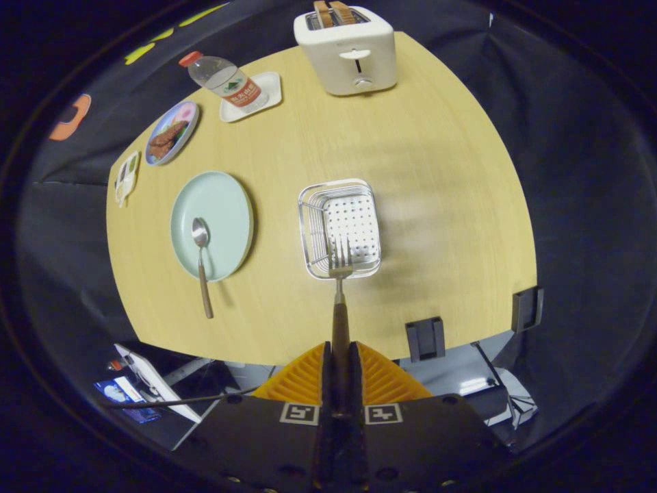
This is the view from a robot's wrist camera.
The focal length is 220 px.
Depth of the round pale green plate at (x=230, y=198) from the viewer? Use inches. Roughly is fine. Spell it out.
thirteen inches

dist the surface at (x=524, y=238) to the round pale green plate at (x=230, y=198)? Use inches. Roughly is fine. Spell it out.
nineteen inches

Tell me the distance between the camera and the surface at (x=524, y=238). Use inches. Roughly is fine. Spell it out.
nine inches

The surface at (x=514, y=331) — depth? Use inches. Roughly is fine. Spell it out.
nine inches

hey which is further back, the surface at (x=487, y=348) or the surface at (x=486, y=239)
the surface at (x=487, y=348)

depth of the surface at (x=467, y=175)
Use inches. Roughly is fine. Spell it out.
ten inches

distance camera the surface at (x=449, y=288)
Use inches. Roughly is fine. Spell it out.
ten inches

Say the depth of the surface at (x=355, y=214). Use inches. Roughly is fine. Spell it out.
eleven inches

